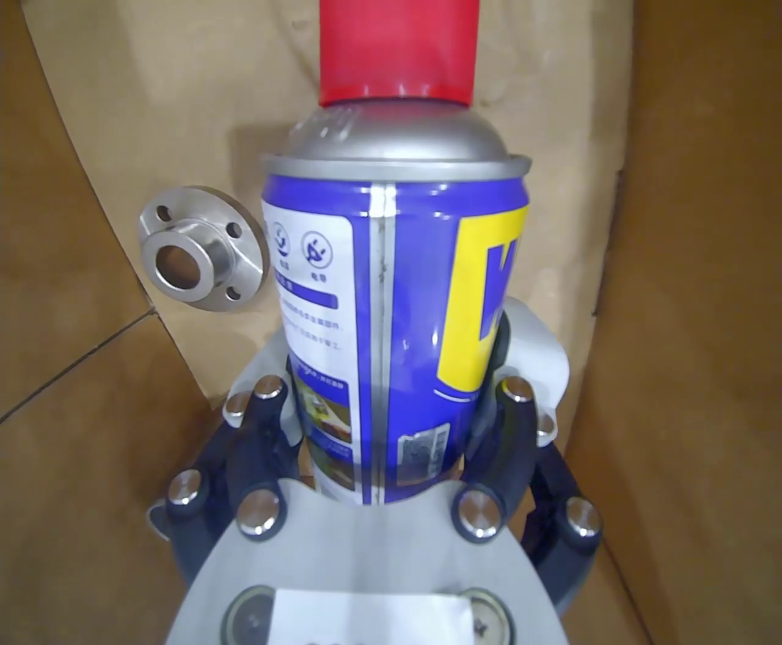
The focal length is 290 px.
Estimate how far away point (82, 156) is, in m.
0.114
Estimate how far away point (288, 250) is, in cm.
6.2
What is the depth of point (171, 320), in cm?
15.2
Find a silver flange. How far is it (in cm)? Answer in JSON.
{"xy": [204, 254], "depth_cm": 11.0}
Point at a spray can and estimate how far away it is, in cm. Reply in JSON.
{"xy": [394, 198], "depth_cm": 5.0}
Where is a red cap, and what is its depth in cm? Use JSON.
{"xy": [379, 47], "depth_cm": 5.3}
